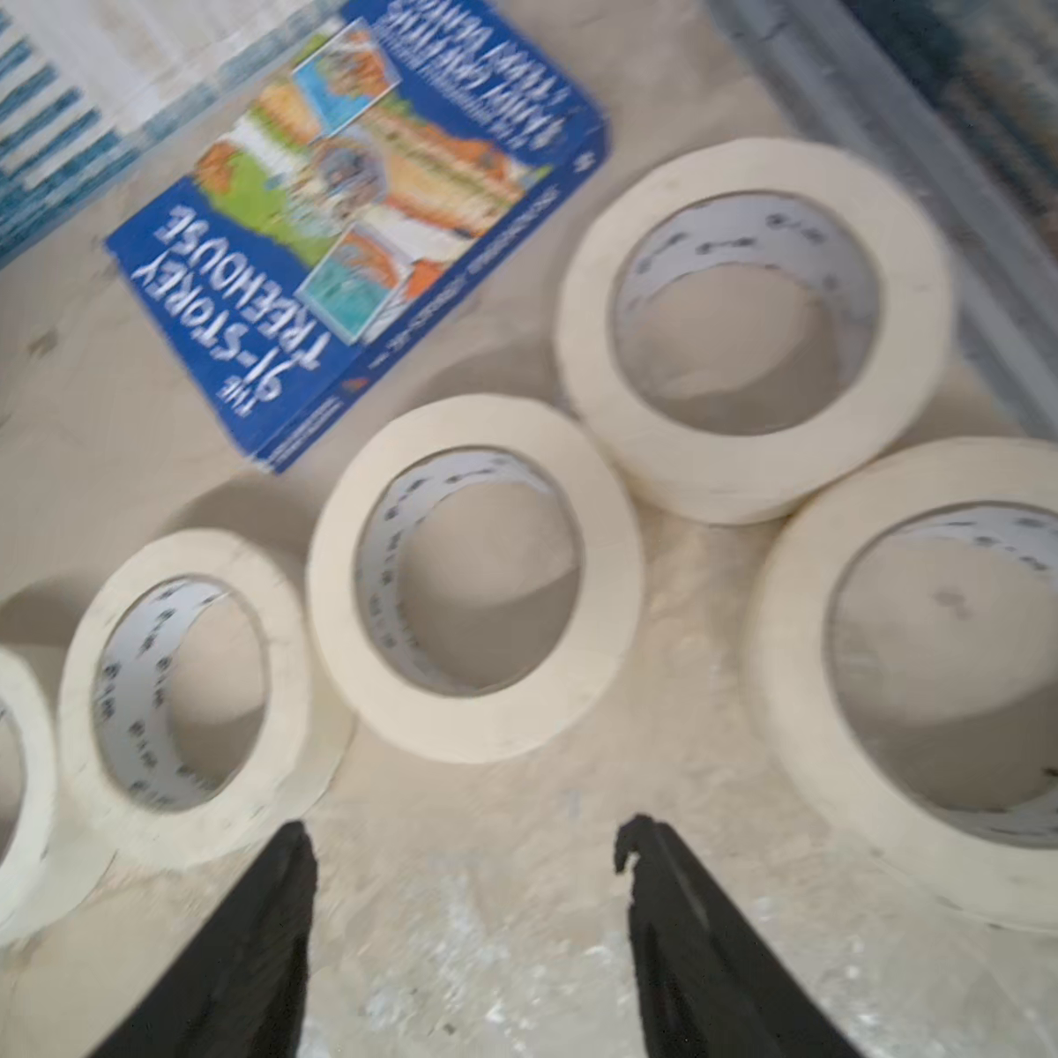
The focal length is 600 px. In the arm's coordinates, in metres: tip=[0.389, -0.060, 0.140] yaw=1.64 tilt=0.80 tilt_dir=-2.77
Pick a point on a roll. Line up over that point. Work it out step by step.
Roll: pixel (774, 204)
Going straight down, the gripper lands at: (578, 783)
Error right in the image ~ 0.078 m
Error up in the image ~ 0.175 m
Image right, in the arm's axes = (cos(yaw), sin(yaw)) = (cos(1.64), sin(1.64)) = (-0.069, 0.998)
Image up, in the arm's axes = (-sin(yaw), cos(yaw)) = (-0.998, -0.069)
Move = error right * image right + error up * image up = 0.078 * (-0.069, 0.998) + 0.175 * (-0.998, -0.069) = (-0.180, 0.066) m
Goal = tip + move = (0.389, -0.060) + (-0.180, 0.066) = (0.209, 0.006) m
Length of the move = sqrt((-0.180)**2 + 0.066**2) = 0.192 m
Lined up already (within 0.02 m)? 0.192 >= 0.02, so no
